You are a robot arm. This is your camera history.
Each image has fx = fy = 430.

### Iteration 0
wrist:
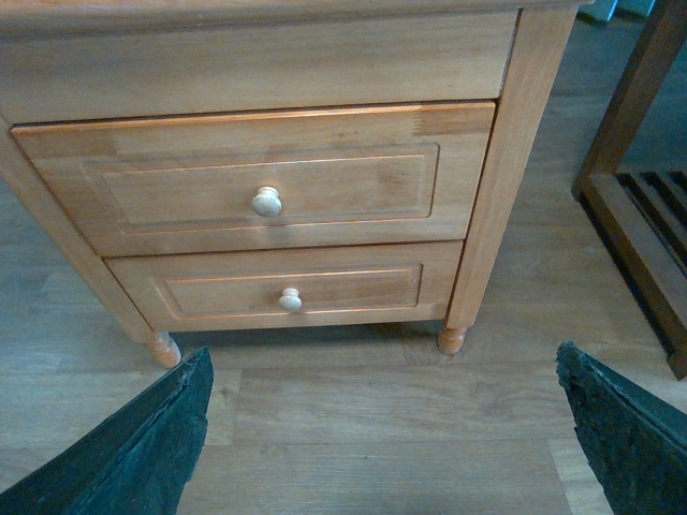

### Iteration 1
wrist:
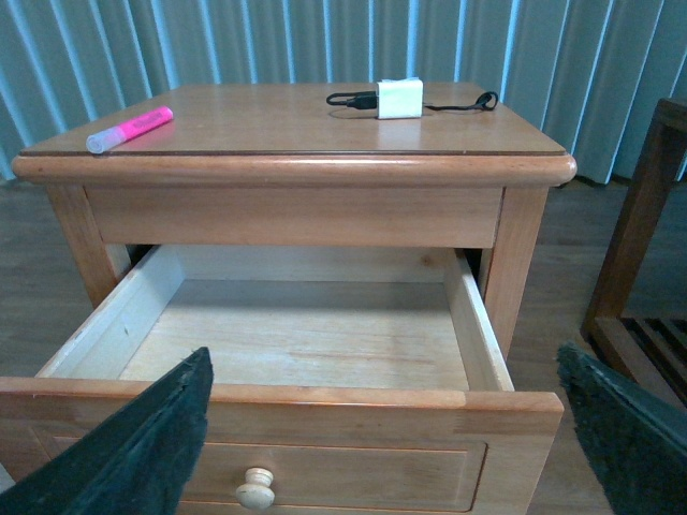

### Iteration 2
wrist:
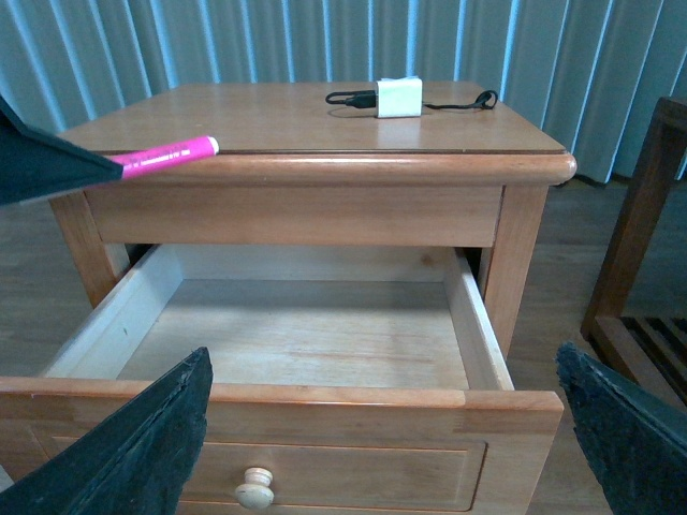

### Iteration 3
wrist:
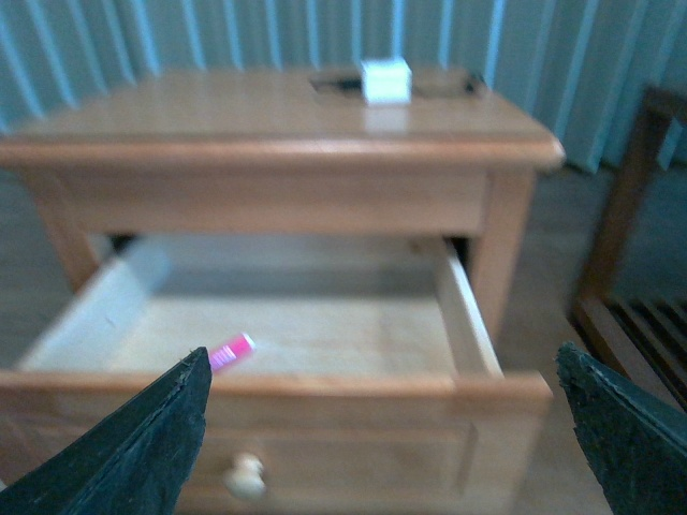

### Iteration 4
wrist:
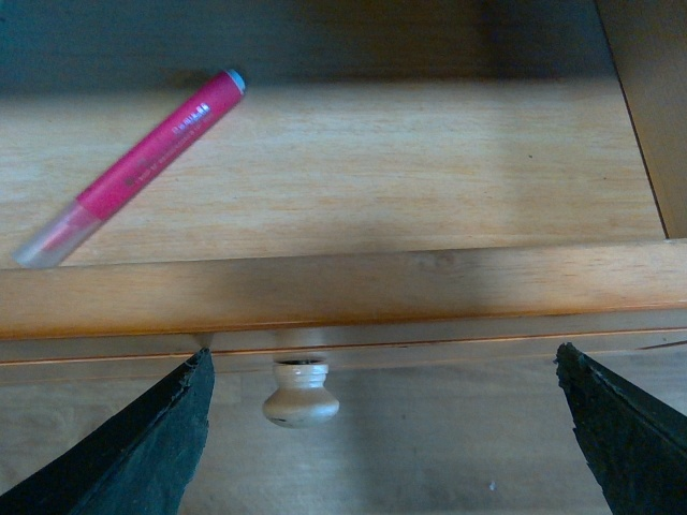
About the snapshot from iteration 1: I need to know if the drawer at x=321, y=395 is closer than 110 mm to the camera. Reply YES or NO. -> NO
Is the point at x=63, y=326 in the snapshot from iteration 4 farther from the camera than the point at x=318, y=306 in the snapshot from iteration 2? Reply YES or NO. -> NO
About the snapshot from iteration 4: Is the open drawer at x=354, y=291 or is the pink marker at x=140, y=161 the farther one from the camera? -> The pink marker
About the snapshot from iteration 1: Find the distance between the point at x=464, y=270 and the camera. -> 428 mm
